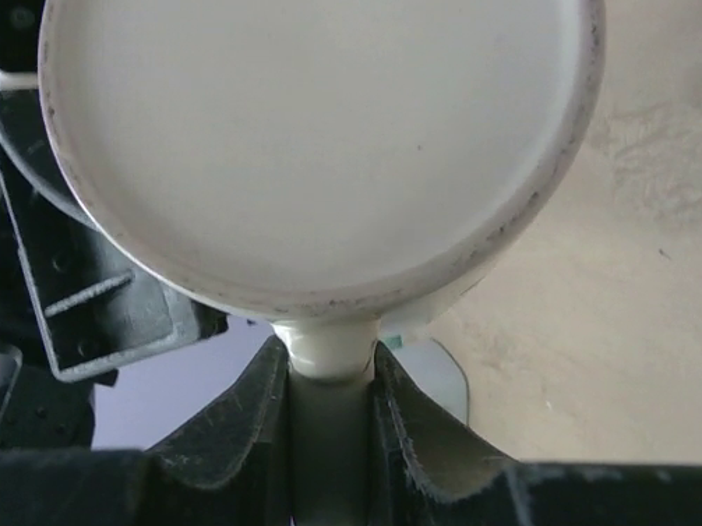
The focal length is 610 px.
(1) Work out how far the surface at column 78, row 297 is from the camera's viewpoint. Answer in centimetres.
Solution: 19.2 cm.
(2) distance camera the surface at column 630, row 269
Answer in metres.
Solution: 0.364 m.
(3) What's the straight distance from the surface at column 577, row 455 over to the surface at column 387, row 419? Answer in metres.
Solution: 0.406 m.
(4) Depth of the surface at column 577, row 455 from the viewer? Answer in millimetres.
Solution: 451 mm.
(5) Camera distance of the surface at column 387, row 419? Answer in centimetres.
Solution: 9.8 cm.
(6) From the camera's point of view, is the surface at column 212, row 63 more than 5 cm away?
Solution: Yes.
